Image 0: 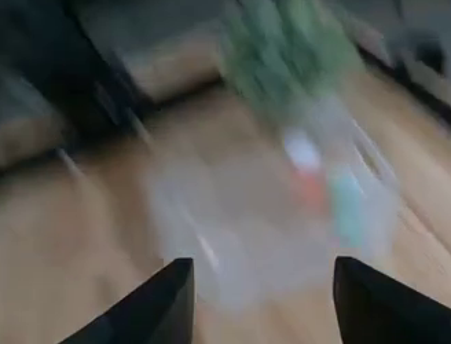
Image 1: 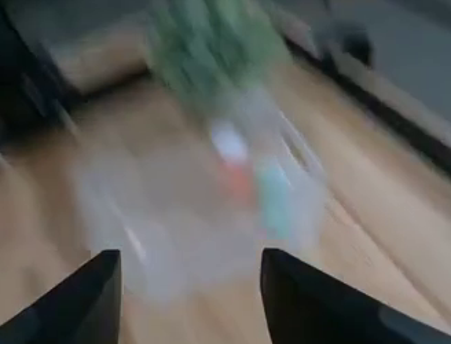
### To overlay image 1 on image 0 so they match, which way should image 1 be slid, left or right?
right

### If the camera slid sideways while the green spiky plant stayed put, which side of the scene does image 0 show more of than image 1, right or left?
left

